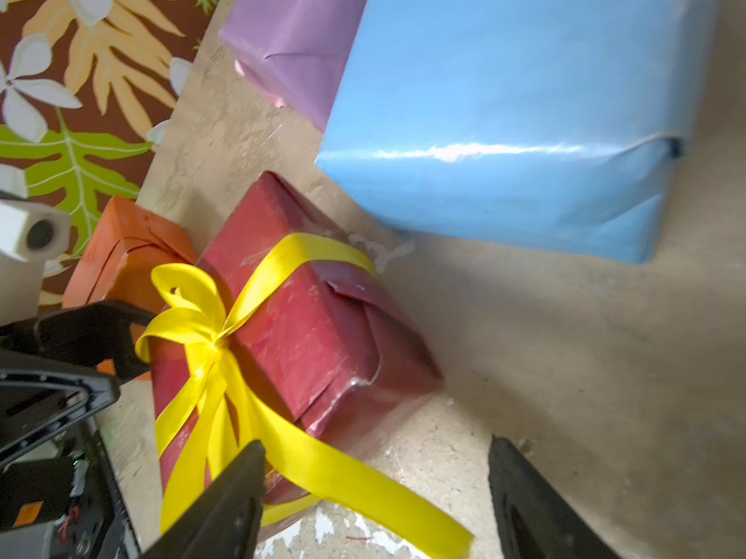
In the left-right direction, the light blue box located at (512, 121) is displaced from the claw by 4.2 cm to the right.
The gripper is lined up with the red box located at (328, 348) once it moves 1.8 cm to the left and 1.3 cm up.
The yellow ribbon is located 2.2 cm from the end effector's fingertips.
The z-distance from the camera to the light blue box located at (512, 121) is 9.7 cm.
